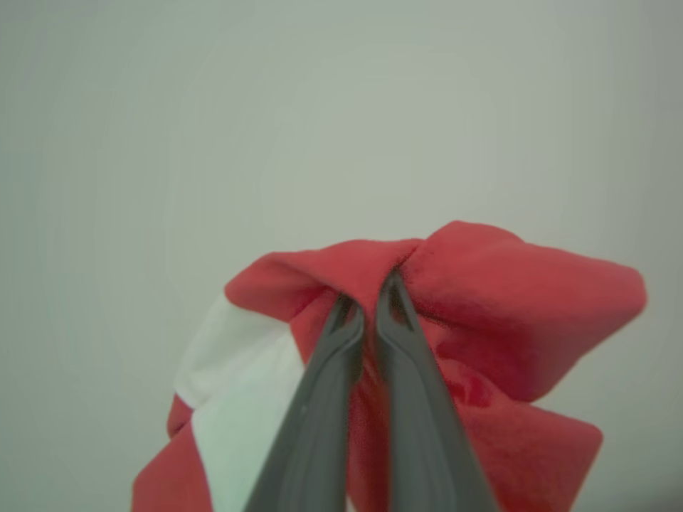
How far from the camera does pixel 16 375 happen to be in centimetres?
37.5

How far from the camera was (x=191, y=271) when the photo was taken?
387mm

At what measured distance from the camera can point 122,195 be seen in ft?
1.243

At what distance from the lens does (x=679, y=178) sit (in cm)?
42.9

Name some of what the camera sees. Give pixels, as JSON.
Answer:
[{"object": "garment", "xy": [522, 312]}]

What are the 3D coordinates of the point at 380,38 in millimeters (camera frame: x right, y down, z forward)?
(44, -247, 390)

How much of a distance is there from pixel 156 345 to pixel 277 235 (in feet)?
0.596

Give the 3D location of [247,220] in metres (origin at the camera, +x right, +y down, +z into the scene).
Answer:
(-0.104, -0.040, 0.392)

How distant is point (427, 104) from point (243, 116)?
20.8 centimetres

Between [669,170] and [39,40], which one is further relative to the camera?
[669,170]

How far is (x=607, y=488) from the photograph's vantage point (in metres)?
0.448

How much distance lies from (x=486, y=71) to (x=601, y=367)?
16.45 inches

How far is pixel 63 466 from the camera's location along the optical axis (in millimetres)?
381

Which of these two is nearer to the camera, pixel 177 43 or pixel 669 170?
pixel 177 43

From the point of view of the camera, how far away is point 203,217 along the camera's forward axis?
388 millimetres

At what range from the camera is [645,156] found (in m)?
0.421

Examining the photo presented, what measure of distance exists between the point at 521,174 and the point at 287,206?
0.286 meters
